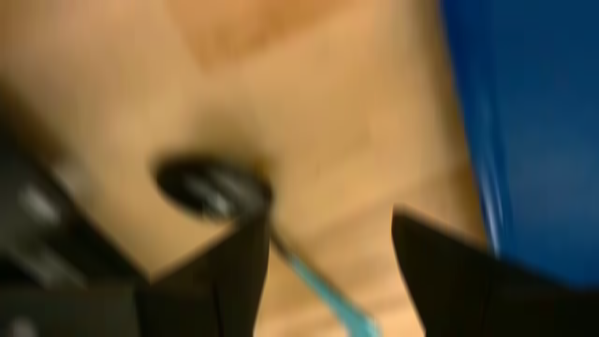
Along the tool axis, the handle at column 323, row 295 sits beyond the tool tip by 7.5 cm.
